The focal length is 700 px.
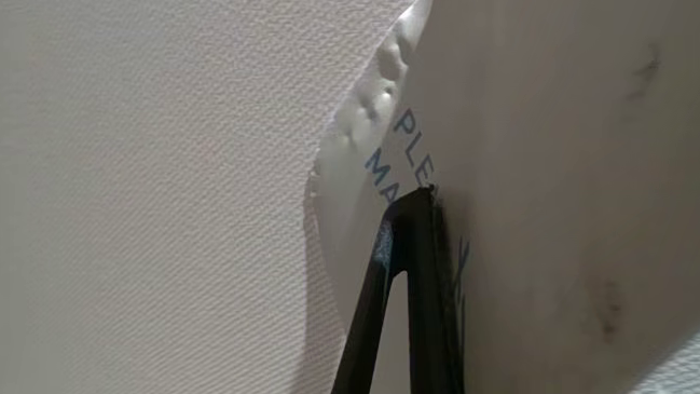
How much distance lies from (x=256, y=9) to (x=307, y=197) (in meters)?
0.04

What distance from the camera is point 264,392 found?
168 millimetres

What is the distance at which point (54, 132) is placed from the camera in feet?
0.61

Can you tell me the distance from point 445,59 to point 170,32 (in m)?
0.07

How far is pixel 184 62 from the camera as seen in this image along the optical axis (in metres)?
0.15

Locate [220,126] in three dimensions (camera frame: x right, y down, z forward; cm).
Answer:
(-2.7, -1.5, 15.1)

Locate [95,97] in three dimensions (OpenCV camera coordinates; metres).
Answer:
(-0.061, -0.024, 0.171)

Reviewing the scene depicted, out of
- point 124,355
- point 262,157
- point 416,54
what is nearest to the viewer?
point 416,54

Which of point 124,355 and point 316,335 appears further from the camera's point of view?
point 124,355

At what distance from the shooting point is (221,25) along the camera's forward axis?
0.14 metres

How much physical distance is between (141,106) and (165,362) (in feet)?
0.23

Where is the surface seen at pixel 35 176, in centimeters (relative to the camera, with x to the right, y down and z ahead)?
(-8.7, -0.5, 19.6)

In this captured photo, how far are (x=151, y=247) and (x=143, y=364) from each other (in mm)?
38

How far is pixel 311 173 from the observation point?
141mm

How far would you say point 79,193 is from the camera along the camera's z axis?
0.19m

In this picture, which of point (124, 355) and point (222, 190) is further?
point (124, 355)

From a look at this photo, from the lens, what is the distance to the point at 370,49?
12.4 centimetres

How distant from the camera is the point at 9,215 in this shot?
0.21 meters

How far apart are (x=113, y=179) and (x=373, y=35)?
0.09 meters

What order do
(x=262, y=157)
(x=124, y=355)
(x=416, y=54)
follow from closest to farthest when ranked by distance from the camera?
(x=416, y=54) → (x=262, y=157) → (x=124, y=355)

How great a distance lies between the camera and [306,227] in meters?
0.15

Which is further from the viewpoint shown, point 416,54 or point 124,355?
point 124,355
